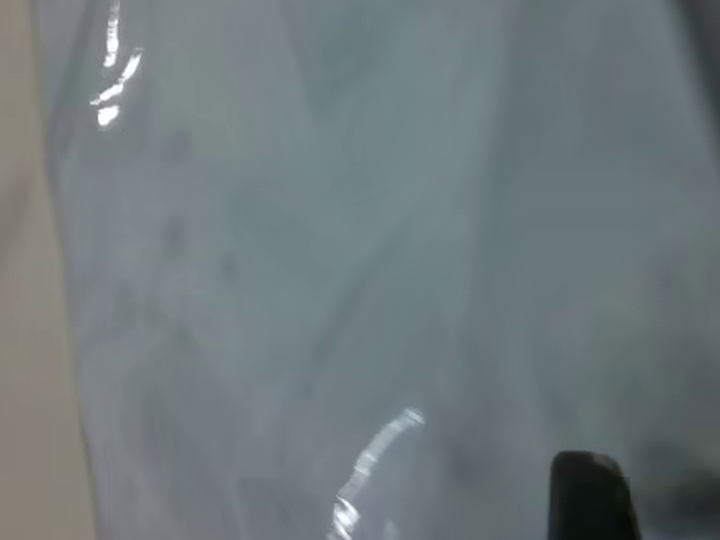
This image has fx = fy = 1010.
Give the depth of the surface at (123,226) relative to the camera.
a. 27.6 cm
b. 8.4 cm
c. 12.5 cm
d. 18.6 cm
a. 27.6 cm
Please tell me the depth of the surface at (192,417) as seen from the camera.
a. 25.0 cm
b. 12.6 cm
a. 25.0 cm
The surface at (646,316) and the surface at (203,276): which of them is farther from the lens?
a. the surface at (646,316)
b. the surface at (203,276)
b. the surface at (203,276)
